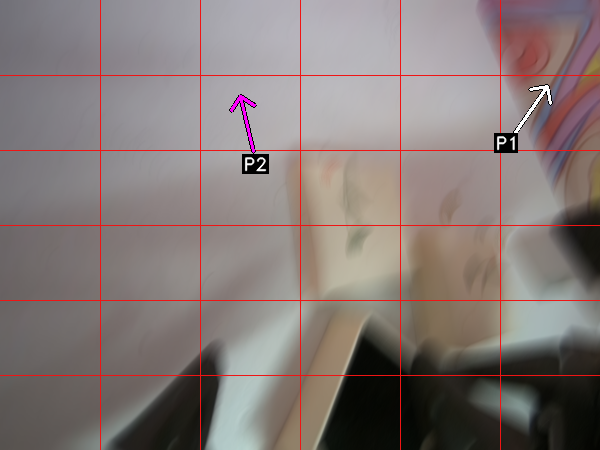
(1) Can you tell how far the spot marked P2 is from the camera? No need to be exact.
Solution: 18 centimetres
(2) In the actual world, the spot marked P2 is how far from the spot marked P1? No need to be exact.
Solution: 60 centimetres
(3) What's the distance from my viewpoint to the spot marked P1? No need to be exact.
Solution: 44 centimetres
